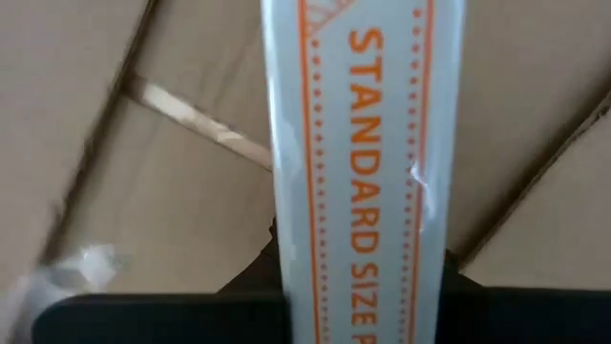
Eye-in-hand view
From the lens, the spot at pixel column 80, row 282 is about 11.2 cm away.
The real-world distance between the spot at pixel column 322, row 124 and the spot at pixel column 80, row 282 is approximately 12.0 cm.
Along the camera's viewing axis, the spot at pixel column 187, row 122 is 9.3 cm out.
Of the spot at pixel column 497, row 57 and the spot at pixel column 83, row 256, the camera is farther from the spot at pixel column 83, row 256.
